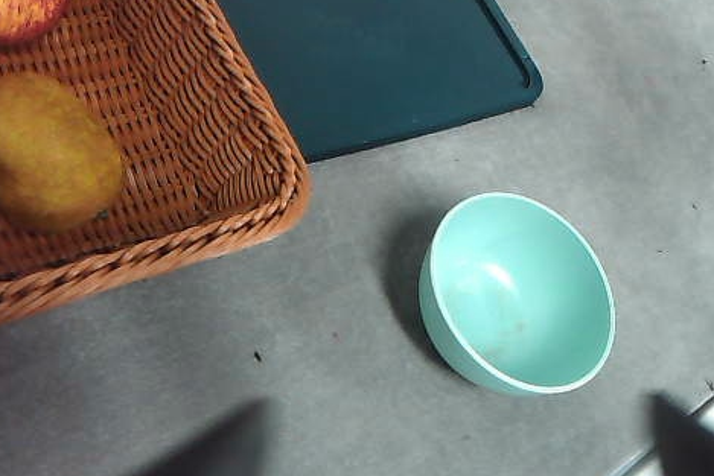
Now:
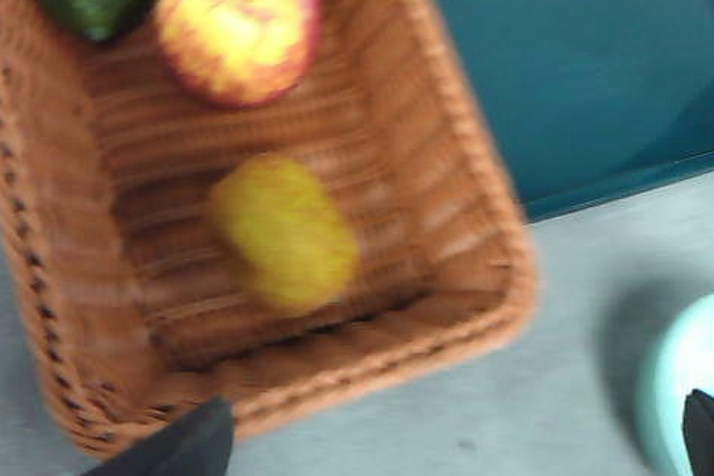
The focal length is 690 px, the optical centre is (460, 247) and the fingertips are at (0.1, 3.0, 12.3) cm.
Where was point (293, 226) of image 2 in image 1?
[52, 130]
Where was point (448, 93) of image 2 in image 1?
[208, 23]
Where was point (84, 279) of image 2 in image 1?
out of view
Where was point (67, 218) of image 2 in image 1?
out of view
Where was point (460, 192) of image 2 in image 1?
[228, 114]
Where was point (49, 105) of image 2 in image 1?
out of view
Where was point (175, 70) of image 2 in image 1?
out of view
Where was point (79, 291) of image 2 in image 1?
out of view
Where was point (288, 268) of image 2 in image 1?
[49, 170]
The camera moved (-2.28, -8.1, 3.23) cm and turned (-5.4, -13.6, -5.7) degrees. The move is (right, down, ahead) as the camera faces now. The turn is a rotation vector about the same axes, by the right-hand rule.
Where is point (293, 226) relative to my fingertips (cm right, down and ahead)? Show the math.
Match in image 1: (52, 130)
Lens distortion: small
Without the rotation = (52, 130) rotated by (5.4, 13.6, 5.7) degrees = (258, 47)
Parallax in y = 47 - 226 = -179 px
Pixels from centre = 47 - 247 = -200 px
Depth = (focal length * move down - pixels from centre * move ahead) / parallax = (690 * (-8.1) - (-200) * 3.23) / (-179) = (-5589 - (-646)) / (-179) = -4943 / (-179) = 27.6 cm
Right of the camera = (x - centre x) * depth / focal length = (293 - 460) * 27.6 / 690 = -6.7 cm
Down from the camera = (y - centre y) * depth / focal length = (226 - 247) * 27.6 / 690 = -0.8 cm
Offset = (right, down, depth) - fingertips = (-6.7, -0.8, 27.6) - (0.1, 3.0, 12.3) = (-6.8, -3.8, 15.3) cm
If I closed now, would that point be between the fingertips? no
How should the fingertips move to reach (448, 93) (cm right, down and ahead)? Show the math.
Match in image 1: (208, 23)
Lens distortion: small
Without the rotation = (208, 23) rotated by (5.4, 13.6, 5.7) degrees = (402, -53)
Parallax in y = -53 - 93 = -146 px
Pixels from centre = -53 - 247 = -300 px
Depth = (focal length * move down - pixels from centre * move ahead) / parallax = (690 * (-8.1) - (-300) * 3.23) / (-146) = (-5589 - (-969)) / (-146) = -4620 / (-146) = 31.6 cm
Right of the camera = (x - centre x) * depth / focal length = (448 - 460) * 31.6 / 690 = -0.5 cm
Down from the camera = (y - centre y) * depth / focal length = (93 - 247) * 31.6 / 690 = -7.1 cm
Offset = (right, down, depth) - fingertips = (-0.5, -7.1, 31.6) - (0.1, 3.0, 12.3) = (-0.6, -10.1, 19.3) cm
If I closed now, would that point be between the fingertips? no
